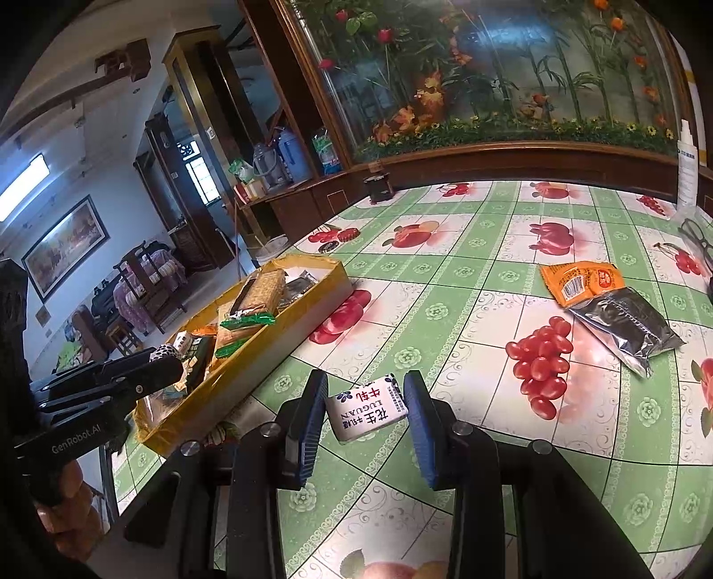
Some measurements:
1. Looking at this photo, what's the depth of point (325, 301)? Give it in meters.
0.295 m
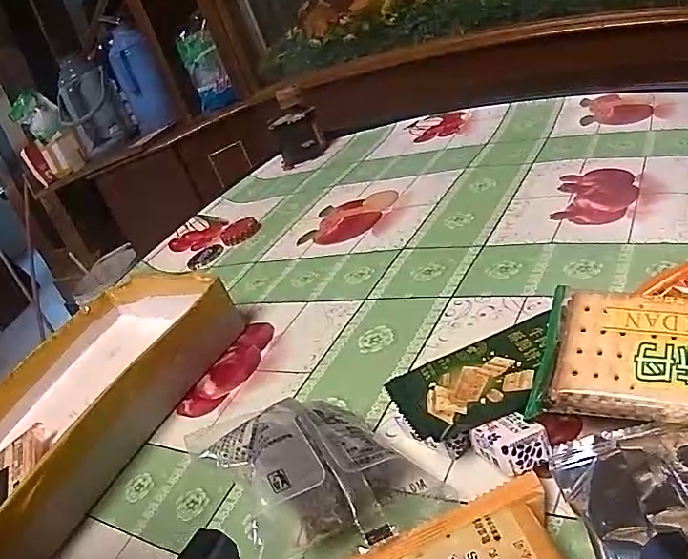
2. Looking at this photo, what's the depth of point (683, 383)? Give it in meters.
0.177 m
